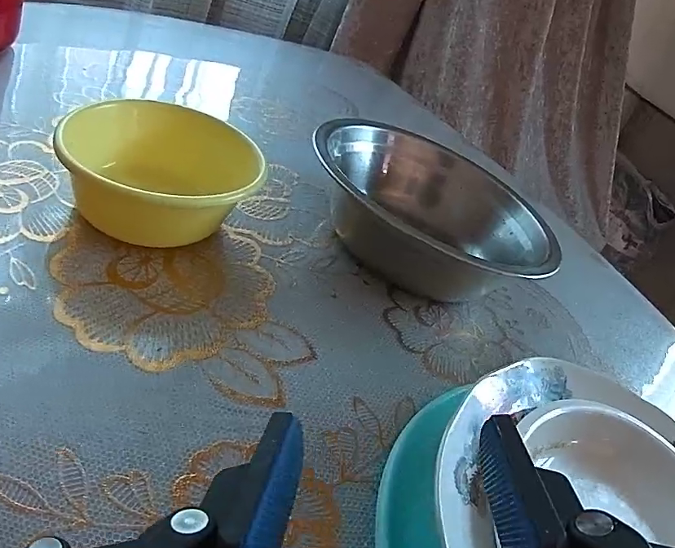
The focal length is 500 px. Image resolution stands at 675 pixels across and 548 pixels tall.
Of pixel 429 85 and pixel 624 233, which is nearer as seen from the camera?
pixel 429 85

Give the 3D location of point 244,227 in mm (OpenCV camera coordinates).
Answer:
(-55, -27, 291)

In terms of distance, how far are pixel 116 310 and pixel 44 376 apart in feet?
0.158

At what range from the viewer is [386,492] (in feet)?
0.539

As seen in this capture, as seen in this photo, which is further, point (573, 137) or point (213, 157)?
point (573, 137)

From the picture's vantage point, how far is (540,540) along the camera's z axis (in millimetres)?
69

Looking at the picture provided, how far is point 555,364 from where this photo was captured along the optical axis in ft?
0.725

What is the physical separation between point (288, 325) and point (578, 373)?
0.476ft

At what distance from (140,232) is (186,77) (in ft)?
0.982

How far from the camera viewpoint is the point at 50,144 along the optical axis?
282 millimetres

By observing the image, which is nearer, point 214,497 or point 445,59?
point 214,497

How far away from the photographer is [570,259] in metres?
0.467

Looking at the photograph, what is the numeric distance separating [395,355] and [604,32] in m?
1.268

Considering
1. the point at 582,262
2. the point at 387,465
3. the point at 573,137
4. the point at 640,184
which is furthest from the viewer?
the point at 640,184

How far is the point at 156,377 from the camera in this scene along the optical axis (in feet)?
0.609

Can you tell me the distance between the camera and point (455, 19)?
0.859m

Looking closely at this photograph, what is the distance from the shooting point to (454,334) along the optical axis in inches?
11.29

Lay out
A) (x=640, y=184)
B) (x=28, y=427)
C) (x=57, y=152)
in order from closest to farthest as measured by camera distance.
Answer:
(x=28, y=427) → (x=57, y=152) → (x=640, y=184)

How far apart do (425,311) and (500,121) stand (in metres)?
0.810

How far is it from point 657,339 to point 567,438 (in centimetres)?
29.2

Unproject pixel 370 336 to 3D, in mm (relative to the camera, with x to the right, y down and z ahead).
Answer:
(17, 32, 256)

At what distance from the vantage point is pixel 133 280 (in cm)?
22.2

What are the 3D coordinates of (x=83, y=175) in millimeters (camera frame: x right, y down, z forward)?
(-114, -44, 201)
